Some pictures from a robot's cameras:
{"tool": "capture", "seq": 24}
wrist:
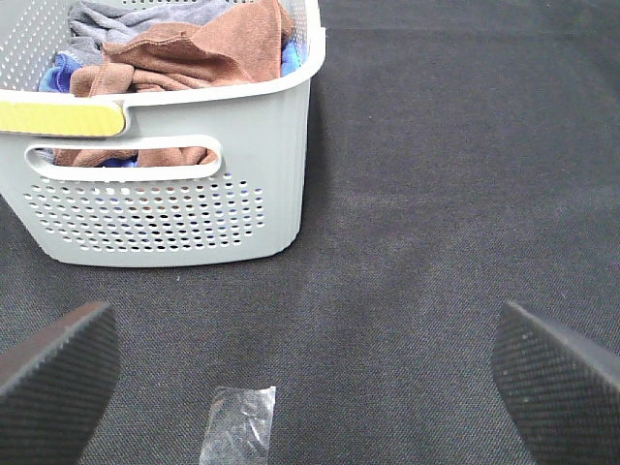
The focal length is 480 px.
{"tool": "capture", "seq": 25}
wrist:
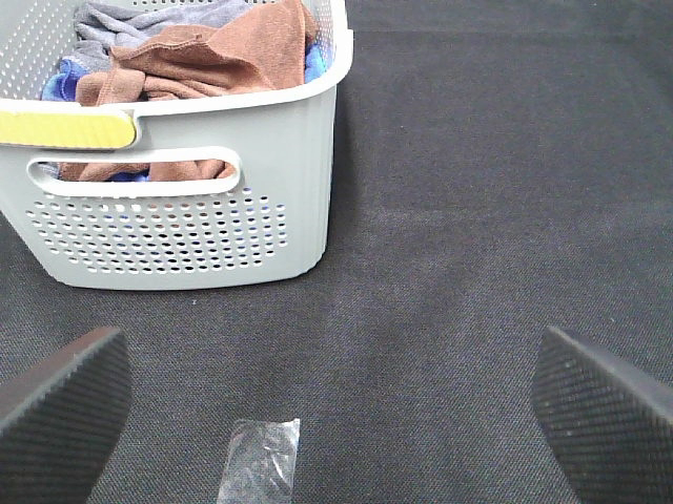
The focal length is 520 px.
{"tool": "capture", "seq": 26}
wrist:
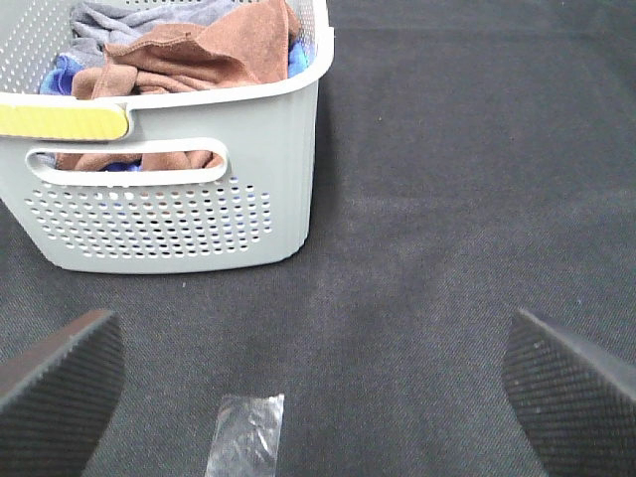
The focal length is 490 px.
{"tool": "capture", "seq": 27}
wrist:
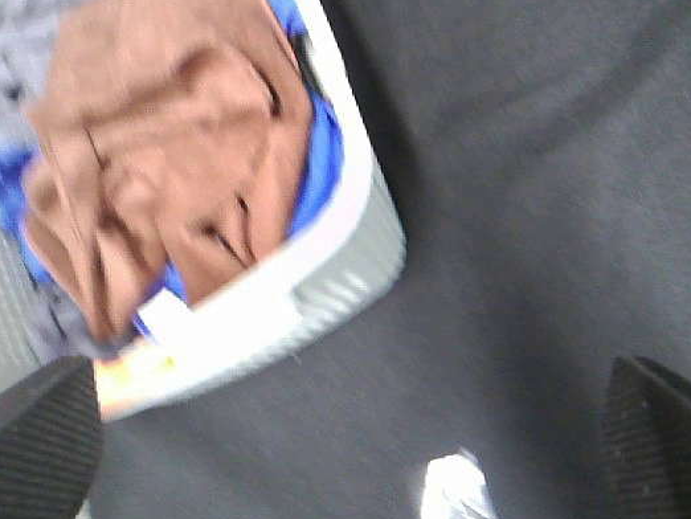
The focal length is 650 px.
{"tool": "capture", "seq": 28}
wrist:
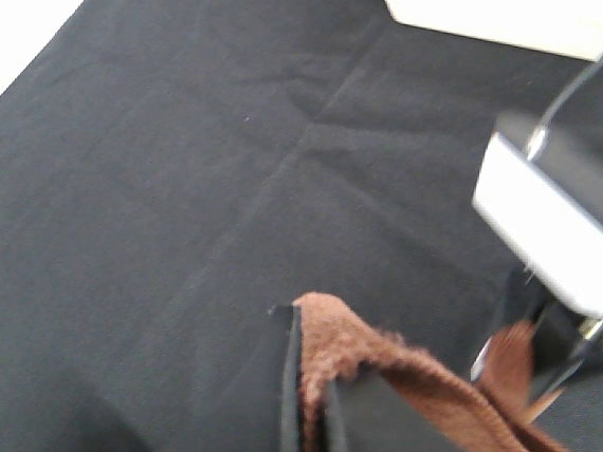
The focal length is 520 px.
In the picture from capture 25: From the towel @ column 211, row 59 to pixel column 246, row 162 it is 17.2 centimetres.
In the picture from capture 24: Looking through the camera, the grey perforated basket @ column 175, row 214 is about 35.7 centimetres away.
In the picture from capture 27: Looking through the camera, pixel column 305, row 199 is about 40.0 centimetres away.
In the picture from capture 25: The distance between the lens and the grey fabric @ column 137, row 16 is 56.6 centimetres.
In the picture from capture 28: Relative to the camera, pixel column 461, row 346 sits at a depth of 50.9 centimetres.
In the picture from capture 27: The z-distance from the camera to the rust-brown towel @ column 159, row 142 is 42.3 centimetres.
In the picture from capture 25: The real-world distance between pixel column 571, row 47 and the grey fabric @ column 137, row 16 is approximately 53.4 centimetres.
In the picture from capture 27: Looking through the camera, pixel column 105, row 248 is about 39.7 centimetres away.
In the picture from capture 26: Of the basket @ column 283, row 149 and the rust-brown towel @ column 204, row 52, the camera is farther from the rust-brown towel.
